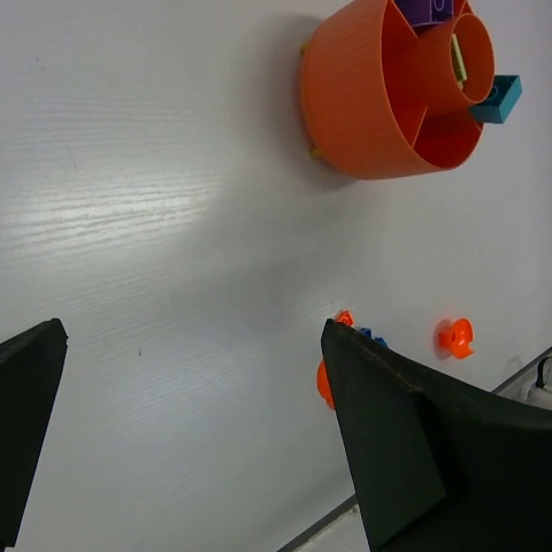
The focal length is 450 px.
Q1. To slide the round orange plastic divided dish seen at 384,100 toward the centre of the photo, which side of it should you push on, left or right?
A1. right

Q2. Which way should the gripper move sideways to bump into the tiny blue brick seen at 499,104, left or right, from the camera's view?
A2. right

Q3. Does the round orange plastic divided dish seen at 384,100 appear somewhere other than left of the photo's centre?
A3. yes

